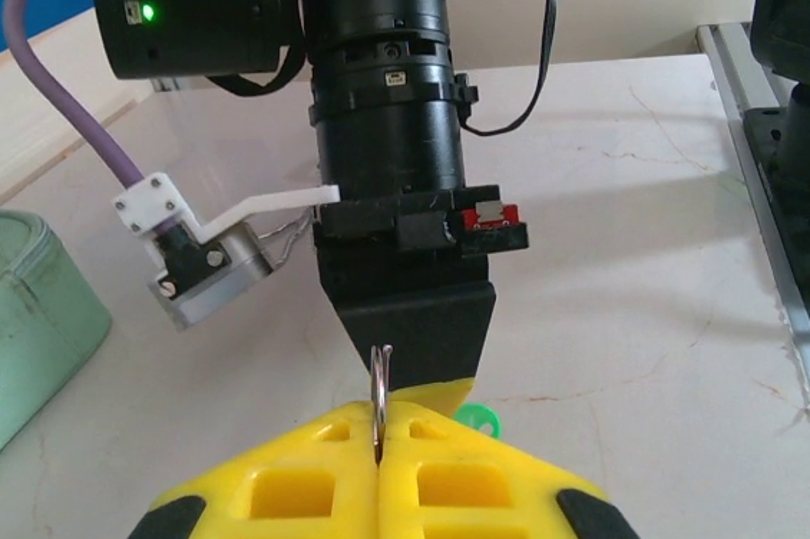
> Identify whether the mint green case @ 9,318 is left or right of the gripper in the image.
Left.
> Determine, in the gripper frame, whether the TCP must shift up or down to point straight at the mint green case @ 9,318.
Down.
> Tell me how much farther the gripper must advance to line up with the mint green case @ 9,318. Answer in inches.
7.8 inches.
